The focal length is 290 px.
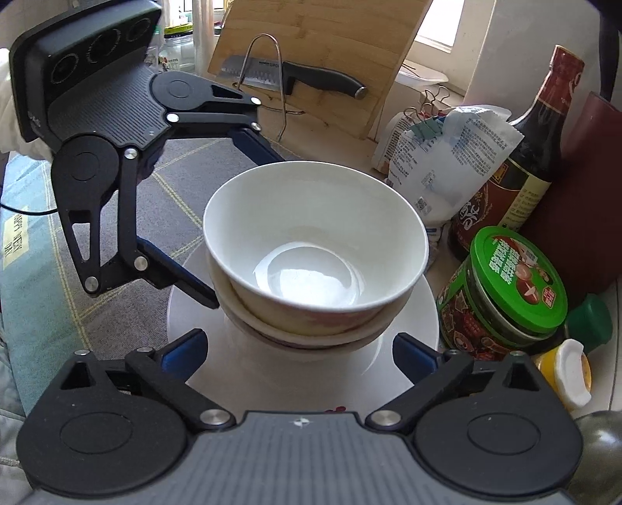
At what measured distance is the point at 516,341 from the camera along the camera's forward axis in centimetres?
16.1

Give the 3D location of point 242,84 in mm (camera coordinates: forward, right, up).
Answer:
(402, -95, 299)

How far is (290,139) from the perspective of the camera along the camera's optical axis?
0.39 meters

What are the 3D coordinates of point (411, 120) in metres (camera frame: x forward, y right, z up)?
(0.301, 0.135, 0.177)

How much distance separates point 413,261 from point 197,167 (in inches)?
12.36

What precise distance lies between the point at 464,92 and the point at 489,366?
0.45 m

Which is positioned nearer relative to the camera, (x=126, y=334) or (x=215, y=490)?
(x=215, y=490)

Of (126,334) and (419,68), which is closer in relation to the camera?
(126,334)

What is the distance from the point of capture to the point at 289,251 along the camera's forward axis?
154mm

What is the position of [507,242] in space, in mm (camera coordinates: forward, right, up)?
(198, 174, 20)

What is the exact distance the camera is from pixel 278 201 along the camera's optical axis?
0.496 ft

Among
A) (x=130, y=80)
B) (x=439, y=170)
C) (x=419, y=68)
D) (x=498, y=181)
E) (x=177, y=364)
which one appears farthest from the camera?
(x=419, y=68)

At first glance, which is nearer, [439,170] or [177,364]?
[177,364]

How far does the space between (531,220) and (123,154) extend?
32.7 centimetres

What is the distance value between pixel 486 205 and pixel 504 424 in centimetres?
23.7

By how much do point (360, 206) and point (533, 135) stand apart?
0.585 feet

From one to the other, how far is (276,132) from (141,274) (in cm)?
34.1

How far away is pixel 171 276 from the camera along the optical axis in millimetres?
143

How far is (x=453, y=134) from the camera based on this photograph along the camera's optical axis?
0.731 feet

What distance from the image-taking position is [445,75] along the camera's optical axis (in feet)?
1.09

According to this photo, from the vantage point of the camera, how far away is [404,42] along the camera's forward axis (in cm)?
23.5

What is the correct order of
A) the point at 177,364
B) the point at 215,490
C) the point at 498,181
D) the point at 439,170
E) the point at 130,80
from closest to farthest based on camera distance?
the point at 215,490, the point at 177,364, the point at 130,80, the point at 498,181, the point at 439,170

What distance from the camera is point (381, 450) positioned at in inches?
1.80
